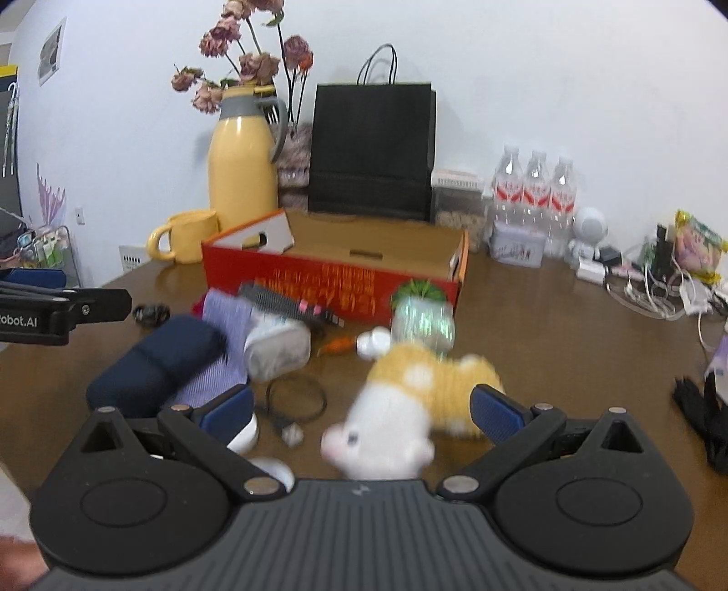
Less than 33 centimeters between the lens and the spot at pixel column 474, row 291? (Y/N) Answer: N
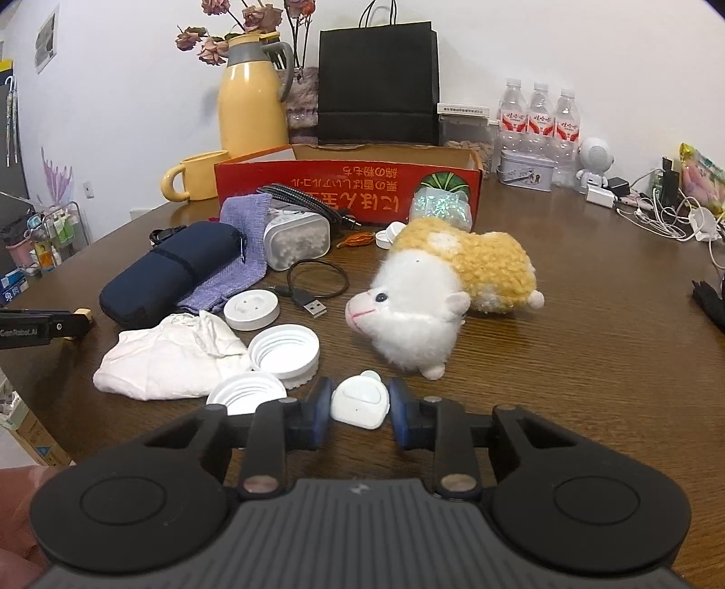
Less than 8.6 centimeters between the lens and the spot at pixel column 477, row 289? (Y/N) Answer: N
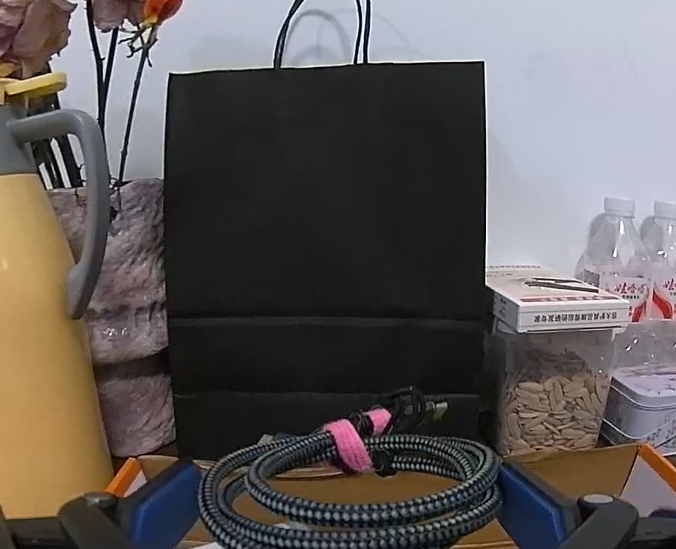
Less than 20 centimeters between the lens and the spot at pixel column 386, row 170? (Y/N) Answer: N
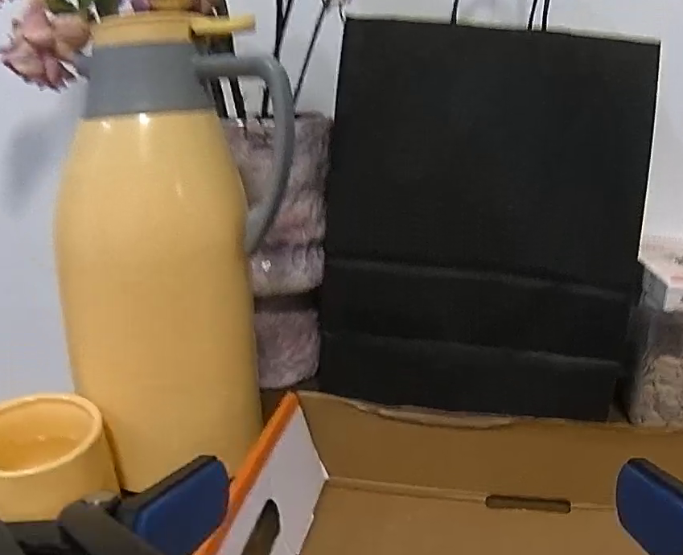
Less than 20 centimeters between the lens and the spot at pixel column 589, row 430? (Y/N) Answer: N
